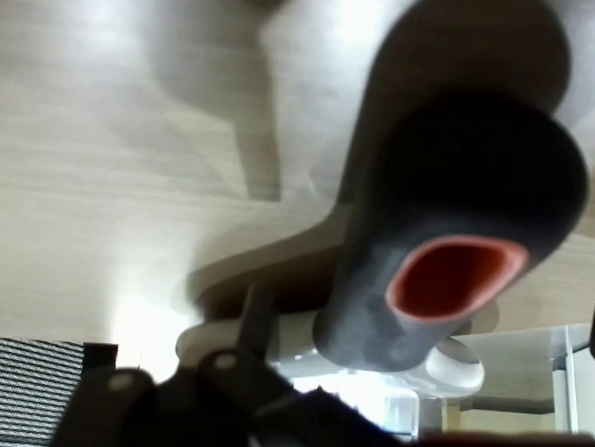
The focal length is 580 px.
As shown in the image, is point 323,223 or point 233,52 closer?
point 233,52

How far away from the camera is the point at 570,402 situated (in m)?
3.849

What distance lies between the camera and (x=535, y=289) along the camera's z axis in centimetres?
19.1

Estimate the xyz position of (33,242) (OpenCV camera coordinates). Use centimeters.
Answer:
(-8.6, 0.6, 19.4)

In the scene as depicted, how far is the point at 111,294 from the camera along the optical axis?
254 mm

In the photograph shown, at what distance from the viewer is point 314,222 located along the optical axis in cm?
15.3

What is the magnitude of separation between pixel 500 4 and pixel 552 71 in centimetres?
1.7

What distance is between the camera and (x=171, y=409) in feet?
0.362

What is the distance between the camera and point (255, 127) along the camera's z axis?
4.39 inches

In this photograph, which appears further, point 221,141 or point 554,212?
point 221,141

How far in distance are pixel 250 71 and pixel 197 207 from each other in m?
0.063

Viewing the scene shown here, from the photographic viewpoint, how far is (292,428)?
0.289ft

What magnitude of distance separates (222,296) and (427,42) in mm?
170

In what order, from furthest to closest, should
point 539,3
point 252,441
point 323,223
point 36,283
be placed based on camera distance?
1. point 36,283
2. point 323,223
3. point 252,441
4. point 539,3

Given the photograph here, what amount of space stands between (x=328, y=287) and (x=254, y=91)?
0.120m

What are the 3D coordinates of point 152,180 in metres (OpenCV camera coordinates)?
(-0.034, -0.010, 0.139)

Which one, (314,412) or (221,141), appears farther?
(221,141)

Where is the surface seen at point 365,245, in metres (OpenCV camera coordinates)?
(0.012, 0.004, 0.103)

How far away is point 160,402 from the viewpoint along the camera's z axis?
0.111m

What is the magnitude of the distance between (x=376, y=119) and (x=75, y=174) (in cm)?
7.6

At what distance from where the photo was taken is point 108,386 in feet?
0.346

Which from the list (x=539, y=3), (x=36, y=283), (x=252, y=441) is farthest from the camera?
(x=36, y=283)

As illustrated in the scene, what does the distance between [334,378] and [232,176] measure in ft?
0.264
